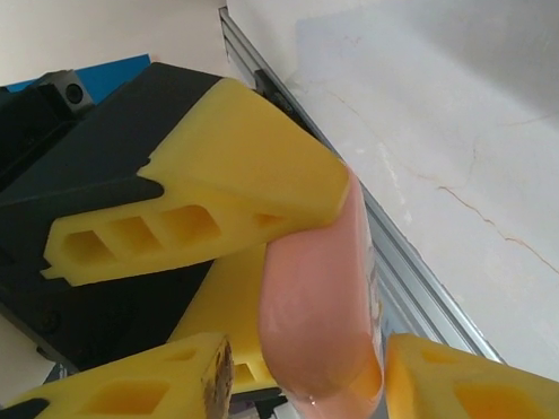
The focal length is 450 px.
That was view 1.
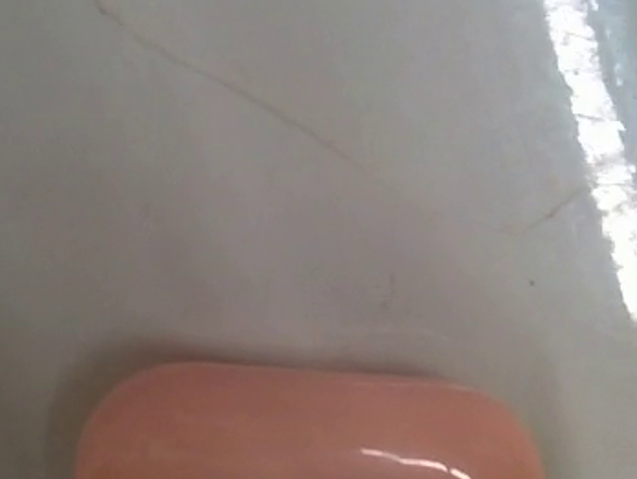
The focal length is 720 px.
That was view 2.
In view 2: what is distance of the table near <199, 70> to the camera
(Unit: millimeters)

Looking through the camera, the table near <199, 70> is about 91 millimeters away.

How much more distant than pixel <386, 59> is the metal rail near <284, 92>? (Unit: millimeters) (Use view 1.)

With pixel <386, 59> set to zero depth, the metal rail near <284, 92> sits at 237 millimeters.

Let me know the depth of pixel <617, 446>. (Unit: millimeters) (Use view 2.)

The z-distance from the camera to pixel <617, 446> is 106 millimeters.

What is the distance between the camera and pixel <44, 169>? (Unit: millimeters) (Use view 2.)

The z-distance from the camera to pixel <44, 169> is 91 millimeters.

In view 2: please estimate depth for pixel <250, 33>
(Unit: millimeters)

Along the camera's viewing axis, pixel <250, 33> is 90 millimeters out.

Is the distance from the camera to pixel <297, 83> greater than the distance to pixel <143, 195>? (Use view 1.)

yes

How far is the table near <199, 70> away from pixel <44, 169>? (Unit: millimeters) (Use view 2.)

Pixel <44, 169> lies at a distance from the table near <199, 70> of about 24 millimeters.

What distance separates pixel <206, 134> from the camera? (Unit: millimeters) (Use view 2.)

Measured from the camera, pixel <206, 134> is 92 millimeters away.

